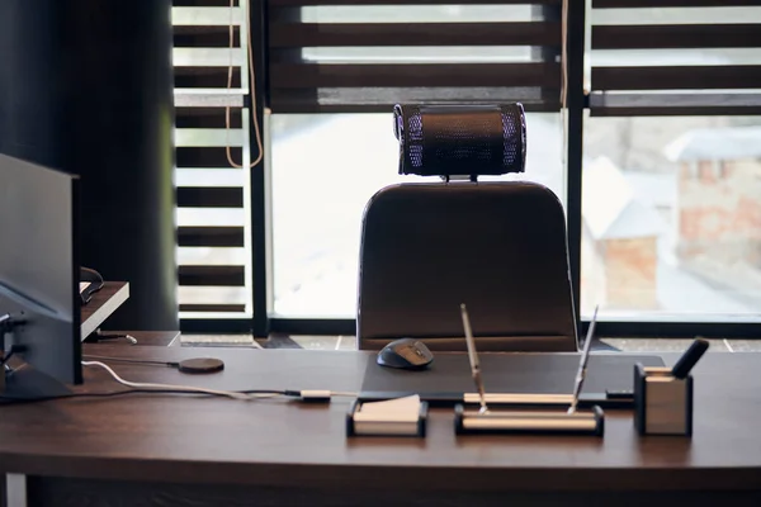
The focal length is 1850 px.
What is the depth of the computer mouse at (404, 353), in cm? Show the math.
Edge pixels: (376, 356), (433, 356)
Actual span across the line of sight: about 9.7 cm
Span in the image = 433 - 376 = 57 px
Distance = focal length * actual span / span in the image = 1850 * 9.7 / 57 = 314.8 cm
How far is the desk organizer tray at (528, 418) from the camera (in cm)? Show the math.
Edge pixels: (454, 419), (603, 421)
Actual span across the line of sight: about 22.7 cm
Span in the image = sqrt((603 - 454)^2 + (421 - 419)^2) = 149 px
Distance = focal length * actual span / span in the image = 1850 * 22.7 / 149 = 281.8 cm
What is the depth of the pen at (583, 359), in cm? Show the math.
Edge pixels: (597, 305), (571, 413)
Actual span across the line of sight: about 17.4 cm
Span in the image = sqrt((597 - 571)^2 + (413 - 305)^2) = 111 px
Distance = focal length * actual span / span in the image = 1850 * 17.4 / 111 = 290.0 cm
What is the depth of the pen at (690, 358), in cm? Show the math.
Edge pixels: (704, 339), (675, 377)
Actual span across the line of sight: about 7.4 cm
Span in the image = sqrt((704 - 675)^2 + (377 - 339)^2) = 48 px
Distance = focal length * actual span / span in the image = 1850 * 7.4 / 48 = 285.2 cm
